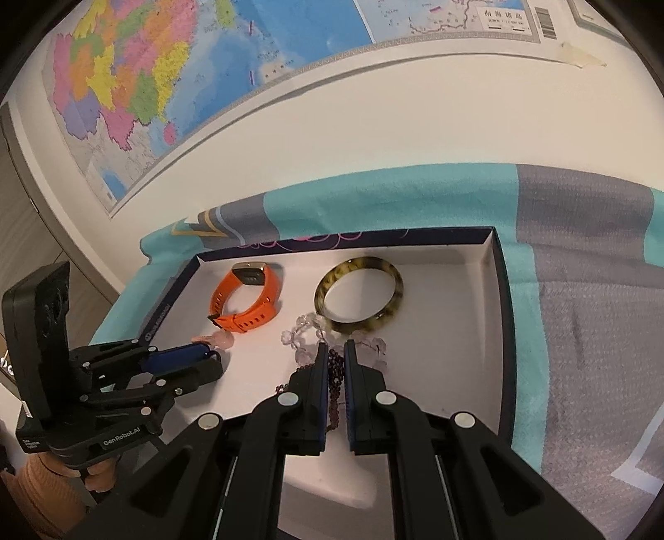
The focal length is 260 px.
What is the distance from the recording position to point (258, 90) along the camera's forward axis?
18.1 cm

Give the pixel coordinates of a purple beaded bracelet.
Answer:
[335,374]

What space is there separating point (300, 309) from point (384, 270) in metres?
0.068

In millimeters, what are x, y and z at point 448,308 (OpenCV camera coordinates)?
(70, 13, 144)

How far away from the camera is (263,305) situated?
0.602 feet

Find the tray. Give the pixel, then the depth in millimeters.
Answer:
[494,316], 124 millimeters

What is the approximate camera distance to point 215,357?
18.0 centimetres

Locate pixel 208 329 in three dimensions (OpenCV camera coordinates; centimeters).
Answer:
(-11.8, 3.9, 21.4)

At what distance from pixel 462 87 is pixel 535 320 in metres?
0.172

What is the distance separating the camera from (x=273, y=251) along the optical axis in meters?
0.217

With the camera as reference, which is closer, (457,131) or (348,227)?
(457,131)

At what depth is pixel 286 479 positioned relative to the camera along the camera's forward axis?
109mm

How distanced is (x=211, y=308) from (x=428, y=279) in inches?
6.99

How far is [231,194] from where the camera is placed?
0.982 feet

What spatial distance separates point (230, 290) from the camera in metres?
0.229

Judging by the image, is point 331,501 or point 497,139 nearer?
point 331,501

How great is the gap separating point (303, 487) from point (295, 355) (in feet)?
0.272

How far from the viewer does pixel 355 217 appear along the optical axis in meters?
0.235

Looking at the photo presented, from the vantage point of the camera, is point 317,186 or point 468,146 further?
point 317,186
